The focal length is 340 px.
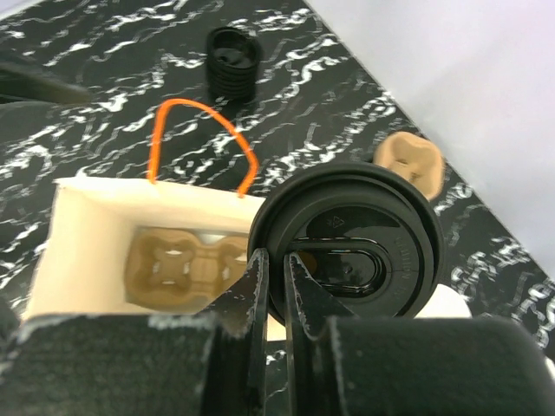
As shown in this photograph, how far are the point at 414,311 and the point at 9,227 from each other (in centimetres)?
58.3

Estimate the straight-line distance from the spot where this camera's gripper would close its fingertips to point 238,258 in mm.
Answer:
389

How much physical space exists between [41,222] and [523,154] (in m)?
0.727

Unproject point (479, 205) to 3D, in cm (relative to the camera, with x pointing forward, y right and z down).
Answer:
(61.1, 36.0, -1.1)

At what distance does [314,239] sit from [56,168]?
1.775 ft

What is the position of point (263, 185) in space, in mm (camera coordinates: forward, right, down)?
(567, -30, -44)

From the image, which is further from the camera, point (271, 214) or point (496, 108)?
point (496, 108)

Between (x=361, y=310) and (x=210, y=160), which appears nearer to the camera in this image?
(x=361, y=310)

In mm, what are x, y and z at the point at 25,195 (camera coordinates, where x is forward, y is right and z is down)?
(514, -391, -25)

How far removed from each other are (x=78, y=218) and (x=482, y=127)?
1.829 ft

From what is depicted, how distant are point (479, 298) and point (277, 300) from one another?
0.559 m

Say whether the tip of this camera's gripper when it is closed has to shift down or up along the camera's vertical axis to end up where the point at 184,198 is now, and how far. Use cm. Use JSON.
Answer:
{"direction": "up", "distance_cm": 3.1}

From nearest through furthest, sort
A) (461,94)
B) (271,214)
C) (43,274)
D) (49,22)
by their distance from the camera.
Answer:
(271,214), (43,274), (461,94), (49,22)

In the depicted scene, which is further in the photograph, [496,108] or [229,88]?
[229,88]

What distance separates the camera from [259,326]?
9.3cm

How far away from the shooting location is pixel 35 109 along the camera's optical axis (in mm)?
545

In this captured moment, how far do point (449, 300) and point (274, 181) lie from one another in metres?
0.312

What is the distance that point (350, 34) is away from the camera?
621 mm

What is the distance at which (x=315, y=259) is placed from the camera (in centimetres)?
14.4

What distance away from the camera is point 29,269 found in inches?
19.34

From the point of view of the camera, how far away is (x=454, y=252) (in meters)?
0.585

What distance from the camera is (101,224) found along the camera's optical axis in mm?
352

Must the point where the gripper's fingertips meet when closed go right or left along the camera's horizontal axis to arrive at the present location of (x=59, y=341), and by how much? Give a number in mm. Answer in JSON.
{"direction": "left", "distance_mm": 20}

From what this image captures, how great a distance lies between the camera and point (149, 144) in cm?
55.7

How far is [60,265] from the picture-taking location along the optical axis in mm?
275

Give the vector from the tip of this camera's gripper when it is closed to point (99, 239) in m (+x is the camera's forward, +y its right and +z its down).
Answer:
(0.202, -0.187, 0.010)

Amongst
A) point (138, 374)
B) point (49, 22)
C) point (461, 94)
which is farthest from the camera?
point (49, 22)
